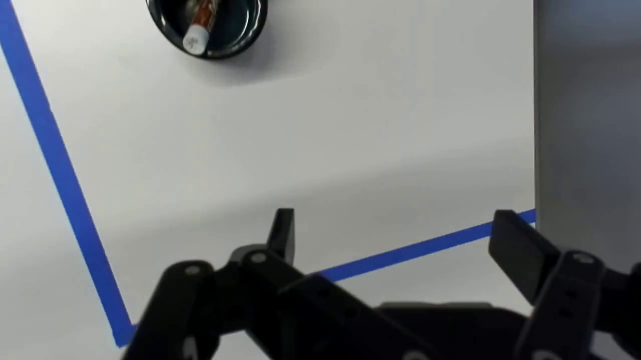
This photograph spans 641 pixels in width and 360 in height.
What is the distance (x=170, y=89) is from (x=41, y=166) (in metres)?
0.163

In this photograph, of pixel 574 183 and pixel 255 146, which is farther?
pixel 574 183

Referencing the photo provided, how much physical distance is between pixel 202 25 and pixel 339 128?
0.214 meters

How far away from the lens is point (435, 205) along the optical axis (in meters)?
0.533

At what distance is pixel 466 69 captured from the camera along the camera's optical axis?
49.0cm

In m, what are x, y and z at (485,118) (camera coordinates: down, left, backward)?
(-0.088, -0.228, -0.516)

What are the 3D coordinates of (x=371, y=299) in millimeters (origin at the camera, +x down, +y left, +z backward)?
(176, -73, -548)

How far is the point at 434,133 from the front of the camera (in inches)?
19.81

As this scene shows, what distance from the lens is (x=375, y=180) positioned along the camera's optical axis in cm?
50.1

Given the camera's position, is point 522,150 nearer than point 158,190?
No

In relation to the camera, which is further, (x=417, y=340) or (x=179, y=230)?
(x=179, y=230)

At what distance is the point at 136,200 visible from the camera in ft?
1.431

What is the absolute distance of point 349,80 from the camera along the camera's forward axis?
459 millimetres

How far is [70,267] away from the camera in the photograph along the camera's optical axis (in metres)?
0.438

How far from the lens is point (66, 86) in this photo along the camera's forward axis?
0.392 metres

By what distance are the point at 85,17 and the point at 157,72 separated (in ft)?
0.274

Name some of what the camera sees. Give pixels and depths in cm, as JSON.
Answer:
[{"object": "red-brown barrel", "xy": [205, 15], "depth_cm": 31.3}]

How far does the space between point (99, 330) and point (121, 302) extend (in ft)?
0.151
